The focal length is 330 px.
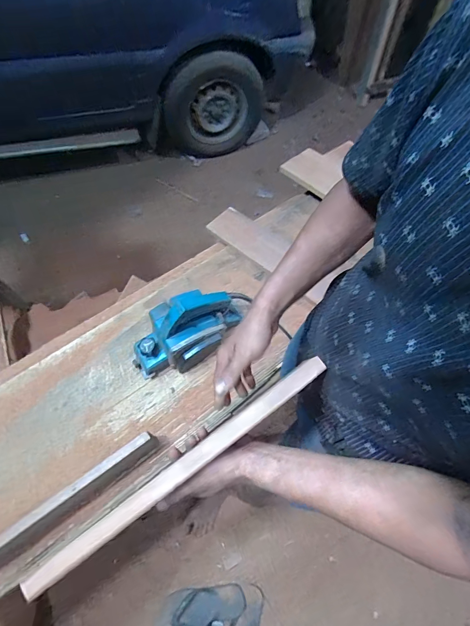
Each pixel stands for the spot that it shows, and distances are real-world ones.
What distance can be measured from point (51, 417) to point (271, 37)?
2363 mm

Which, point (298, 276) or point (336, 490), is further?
point (298, 276)

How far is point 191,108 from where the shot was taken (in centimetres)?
203.2

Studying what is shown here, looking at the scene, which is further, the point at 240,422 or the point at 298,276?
the point at 298,276

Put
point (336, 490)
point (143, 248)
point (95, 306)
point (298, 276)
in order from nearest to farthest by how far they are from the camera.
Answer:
point (336, 490) < point (298, 276) < point (95, 306) < point (143, 248)

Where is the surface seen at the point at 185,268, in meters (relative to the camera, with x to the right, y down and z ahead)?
(-0.138, -0.124, 0.926)

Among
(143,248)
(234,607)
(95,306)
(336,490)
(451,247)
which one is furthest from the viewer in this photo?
(143,248)

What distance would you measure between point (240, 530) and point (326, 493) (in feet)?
3.18

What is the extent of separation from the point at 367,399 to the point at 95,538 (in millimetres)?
352

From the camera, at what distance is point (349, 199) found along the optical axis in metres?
0.46

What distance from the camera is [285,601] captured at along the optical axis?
108.0 cm

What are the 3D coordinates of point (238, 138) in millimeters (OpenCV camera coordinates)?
(22, -1244, 2366)

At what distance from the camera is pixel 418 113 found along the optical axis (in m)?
0.28

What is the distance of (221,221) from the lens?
3.187ft

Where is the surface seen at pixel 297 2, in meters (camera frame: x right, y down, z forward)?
(0.393, -1.955, 2.083)

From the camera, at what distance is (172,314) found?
2.272 ft

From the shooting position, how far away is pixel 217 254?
94.4 cm

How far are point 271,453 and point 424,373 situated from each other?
22.9 cm

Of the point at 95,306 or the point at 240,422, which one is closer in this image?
the point at 240,422

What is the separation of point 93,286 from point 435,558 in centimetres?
188.7

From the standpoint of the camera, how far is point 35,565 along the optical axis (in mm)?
622

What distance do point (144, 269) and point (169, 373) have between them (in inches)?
55.36

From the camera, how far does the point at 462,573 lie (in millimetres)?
313
